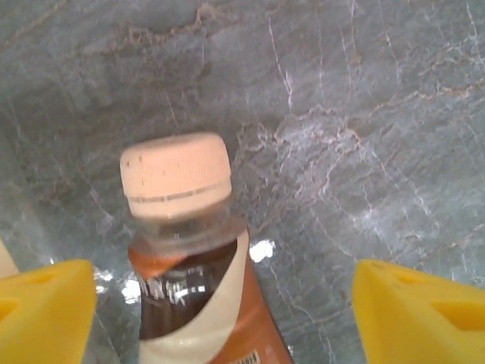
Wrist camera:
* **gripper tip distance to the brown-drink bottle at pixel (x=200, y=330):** 2.0cm
